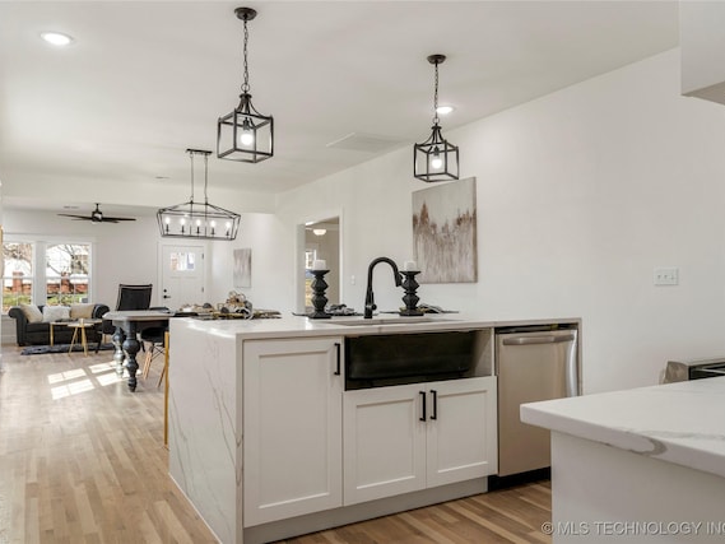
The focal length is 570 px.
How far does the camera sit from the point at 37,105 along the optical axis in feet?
14.9

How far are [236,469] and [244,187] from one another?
6.79m

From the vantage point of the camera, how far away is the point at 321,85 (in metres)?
4.12

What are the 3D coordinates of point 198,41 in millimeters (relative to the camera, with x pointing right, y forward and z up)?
(-953, 3318, 1338)

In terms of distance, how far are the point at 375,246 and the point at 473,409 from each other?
3784 mm

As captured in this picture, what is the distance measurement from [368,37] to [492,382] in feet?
6.74

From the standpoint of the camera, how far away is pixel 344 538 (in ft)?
7.80

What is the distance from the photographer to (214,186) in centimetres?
827

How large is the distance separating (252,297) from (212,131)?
17.6ft

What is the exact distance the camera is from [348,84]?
4095 millimetres

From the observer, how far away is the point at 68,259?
11.5 meters

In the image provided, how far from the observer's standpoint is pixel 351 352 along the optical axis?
2.48 metres

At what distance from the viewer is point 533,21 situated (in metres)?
3.09

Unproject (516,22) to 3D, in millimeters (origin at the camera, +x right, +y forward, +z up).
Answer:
(841, 3107, 1362)

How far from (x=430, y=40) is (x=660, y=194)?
1.70 metres

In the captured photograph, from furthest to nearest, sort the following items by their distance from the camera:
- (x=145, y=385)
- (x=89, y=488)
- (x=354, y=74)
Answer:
(x=145, y=385) → (x=354, y=74) → (x=89, y=488)

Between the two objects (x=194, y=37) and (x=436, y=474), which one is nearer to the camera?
(x=436, y=474)

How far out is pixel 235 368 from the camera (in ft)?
7.13

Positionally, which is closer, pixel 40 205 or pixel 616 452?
pixel 616 452

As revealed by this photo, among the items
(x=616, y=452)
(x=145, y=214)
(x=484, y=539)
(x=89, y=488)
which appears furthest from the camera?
(x=145, y=214)

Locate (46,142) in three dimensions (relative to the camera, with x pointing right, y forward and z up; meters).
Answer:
(-3.15, 5.71, 1.29)

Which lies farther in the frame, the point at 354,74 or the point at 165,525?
the point at 354,74

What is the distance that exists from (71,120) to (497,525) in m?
4.64
